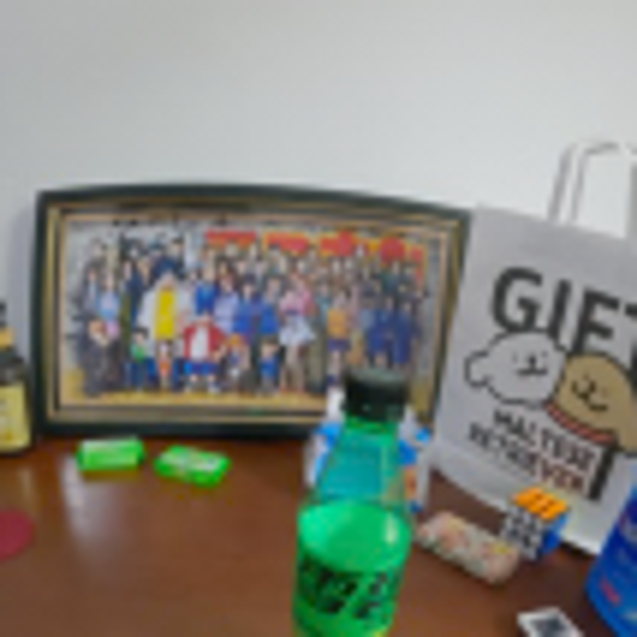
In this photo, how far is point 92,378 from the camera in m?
0.684

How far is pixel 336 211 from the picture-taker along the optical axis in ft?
2.352

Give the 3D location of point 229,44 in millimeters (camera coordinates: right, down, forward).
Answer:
(-131, -427, 699)

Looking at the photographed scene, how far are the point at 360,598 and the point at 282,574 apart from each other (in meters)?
0.226

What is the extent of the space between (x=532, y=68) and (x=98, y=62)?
0.684 meters

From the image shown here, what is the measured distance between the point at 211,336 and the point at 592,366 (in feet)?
1.578

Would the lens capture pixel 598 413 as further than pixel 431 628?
Yes

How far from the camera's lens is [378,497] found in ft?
0.800

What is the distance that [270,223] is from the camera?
2.351ft

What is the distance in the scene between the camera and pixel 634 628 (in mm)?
343

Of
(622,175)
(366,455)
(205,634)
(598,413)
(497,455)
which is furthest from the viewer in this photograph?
(622,175)

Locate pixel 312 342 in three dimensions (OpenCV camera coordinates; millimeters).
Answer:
(-8, 32, 725)

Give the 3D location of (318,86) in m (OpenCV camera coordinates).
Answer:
(-0.002, -0.358, 0.733)

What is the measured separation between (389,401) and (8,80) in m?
0.800

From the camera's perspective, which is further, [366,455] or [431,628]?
[431,628]

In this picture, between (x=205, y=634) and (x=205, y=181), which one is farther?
(x=205, y=181)

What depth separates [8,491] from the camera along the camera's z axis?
1.721ft

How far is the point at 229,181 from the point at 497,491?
56.1cm

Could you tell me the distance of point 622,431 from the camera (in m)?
0.473

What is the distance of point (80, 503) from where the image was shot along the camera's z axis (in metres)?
0.523

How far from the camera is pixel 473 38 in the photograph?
74.1cm

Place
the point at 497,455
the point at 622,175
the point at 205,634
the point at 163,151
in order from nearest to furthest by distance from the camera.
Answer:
the point at 205,634 → the point at 497,455 → the point at 163,151 → the point at 622,175

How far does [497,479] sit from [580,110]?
2.182 ft
